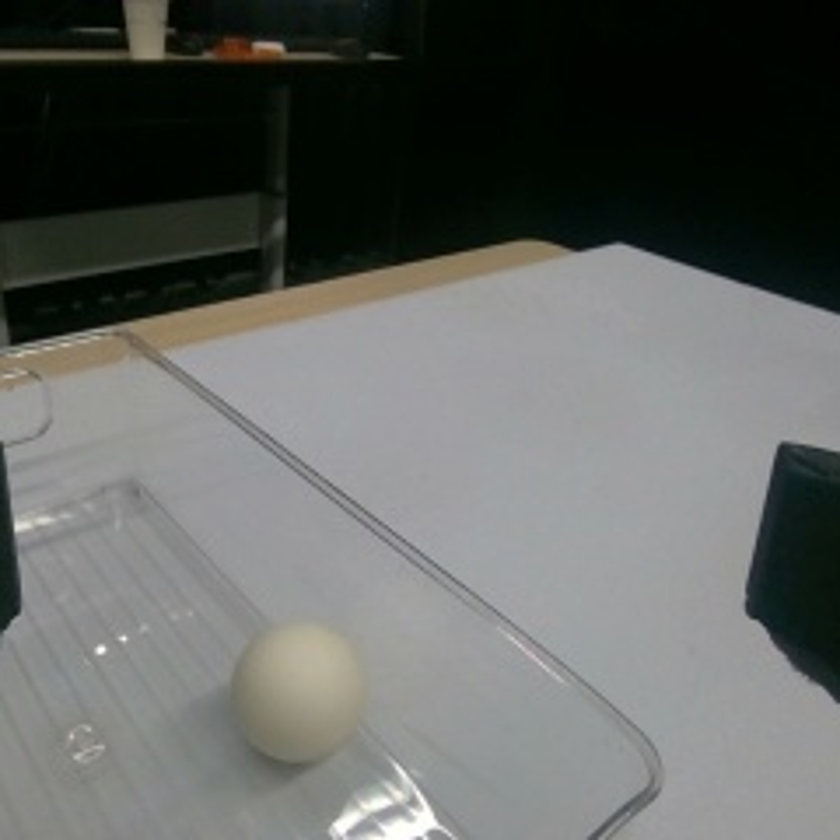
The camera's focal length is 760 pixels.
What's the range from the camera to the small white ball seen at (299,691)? 216 mm
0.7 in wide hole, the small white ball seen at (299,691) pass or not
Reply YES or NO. NO
